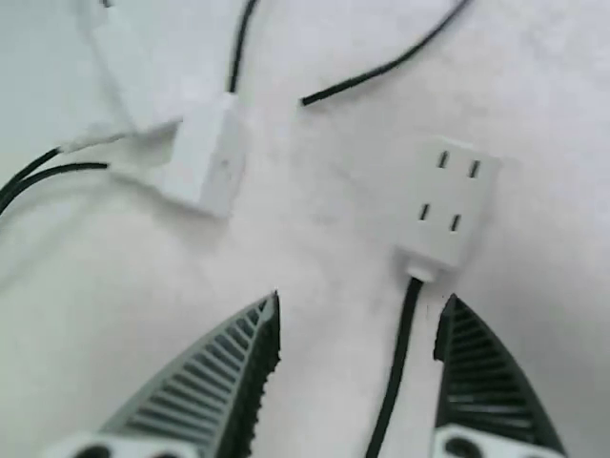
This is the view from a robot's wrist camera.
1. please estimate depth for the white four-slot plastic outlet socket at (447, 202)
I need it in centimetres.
roughly 16.1 cm
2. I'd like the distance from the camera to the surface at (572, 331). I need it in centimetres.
roughly 15.6 cm
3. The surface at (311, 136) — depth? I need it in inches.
roughly 7.2 in
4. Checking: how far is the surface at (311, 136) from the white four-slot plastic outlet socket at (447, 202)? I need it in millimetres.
roughly 61 mm
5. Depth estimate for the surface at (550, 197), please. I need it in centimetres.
roughly 16.0 cm
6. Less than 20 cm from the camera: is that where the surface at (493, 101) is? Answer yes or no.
yes
